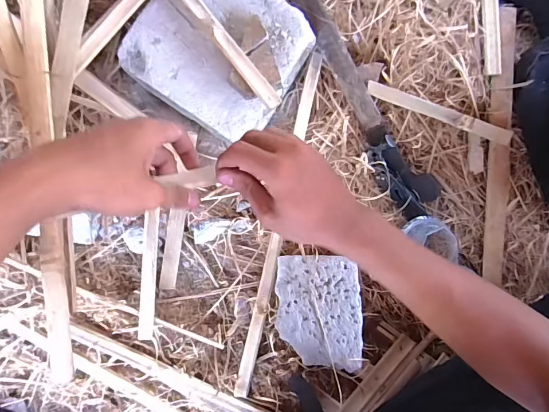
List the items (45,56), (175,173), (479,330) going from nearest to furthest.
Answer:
(479,330), (175,173), (45,56)

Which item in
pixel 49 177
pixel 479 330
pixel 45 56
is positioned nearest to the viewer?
pixel 49 177

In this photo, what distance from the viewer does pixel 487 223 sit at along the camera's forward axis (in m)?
0.53

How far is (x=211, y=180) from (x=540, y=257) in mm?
465

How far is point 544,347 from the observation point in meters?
0.28

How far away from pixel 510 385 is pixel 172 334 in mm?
446

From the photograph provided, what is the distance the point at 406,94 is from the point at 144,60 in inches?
14.10

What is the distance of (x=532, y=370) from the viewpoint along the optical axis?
0.910 feet

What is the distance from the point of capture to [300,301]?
50.6 centimetres

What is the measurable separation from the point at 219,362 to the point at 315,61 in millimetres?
474

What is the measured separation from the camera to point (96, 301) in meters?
0.55

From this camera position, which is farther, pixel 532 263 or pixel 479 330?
pixel 532 263

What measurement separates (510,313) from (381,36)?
0.43 meters

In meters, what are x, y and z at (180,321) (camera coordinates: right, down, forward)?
(-0.137, 0.176, 0.573)

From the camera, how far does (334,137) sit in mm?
570

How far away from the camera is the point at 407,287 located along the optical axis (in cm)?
32.7

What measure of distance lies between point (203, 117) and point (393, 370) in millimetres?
456

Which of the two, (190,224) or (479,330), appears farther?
(190,224)

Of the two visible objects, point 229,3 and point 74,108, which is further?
point 74,108

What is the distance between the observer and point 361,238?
33.0 centimetres

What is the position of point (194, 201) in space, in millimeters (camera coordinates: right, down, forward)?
(-72, -3, 367)

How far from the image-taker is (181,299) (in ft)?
1.90

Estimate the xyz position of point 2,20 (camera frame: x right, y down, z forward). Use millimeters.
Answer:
(-310, -212, 498)
